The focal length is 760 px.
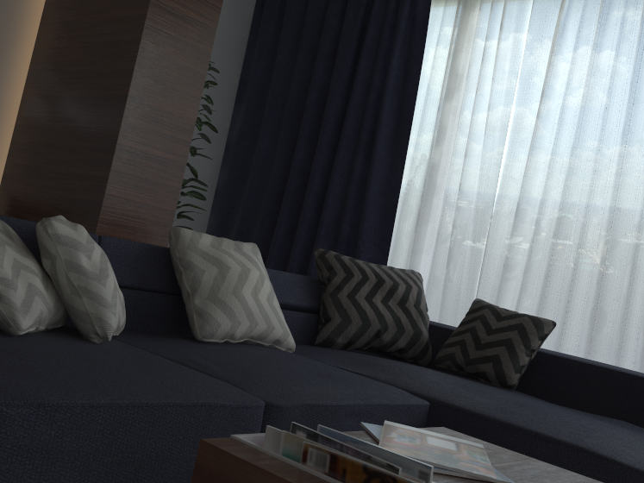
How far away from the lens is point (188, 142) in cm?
404

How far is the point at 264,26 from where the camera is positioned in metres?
5.51

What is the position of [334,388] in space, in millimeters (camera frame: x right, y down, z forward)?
(36, 445, 2343)

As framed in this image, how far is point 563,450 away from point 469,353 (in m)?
0.97

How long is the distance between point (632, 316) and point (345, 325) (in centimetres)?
143

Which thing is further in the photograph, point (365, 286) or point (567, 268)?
point (567, 268)

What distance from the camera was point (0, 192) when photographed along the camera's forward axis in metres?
4.33

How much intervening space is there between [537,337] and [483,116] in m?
1.61

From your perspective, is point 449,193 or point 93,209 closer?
point 93,209

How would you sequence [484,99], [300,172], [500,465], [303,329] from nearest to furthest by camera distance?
[500,465] < [303,329] < [484,99] < [300,172]

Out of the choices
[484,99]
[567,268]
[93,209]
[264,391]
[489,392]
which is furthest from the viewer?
[484,99]

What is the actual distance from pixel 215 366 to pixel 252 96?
138 inches

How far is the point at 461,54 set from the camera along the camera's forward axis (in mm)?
4565

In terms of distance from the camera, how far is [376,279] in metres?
3.55

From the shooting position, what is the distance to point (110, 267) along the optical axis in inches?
90.1

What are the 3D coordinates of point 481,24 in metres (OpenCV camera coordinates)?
(0.95, -1.29, 4.49)

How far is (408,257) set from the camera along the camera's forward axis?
4.61 meters

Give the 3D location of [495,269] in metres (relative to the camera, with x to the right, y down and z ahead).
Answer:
(0.95, 0.15, 4.24)

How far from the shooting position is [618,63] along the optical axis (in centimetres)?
394

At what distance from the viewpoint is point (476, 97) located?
14.4ft

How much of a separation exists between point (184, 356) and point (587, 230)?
7.93 ft

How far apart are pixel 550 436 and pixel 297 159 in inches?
121

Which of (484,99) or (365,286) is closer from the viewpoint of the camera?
(365,286)
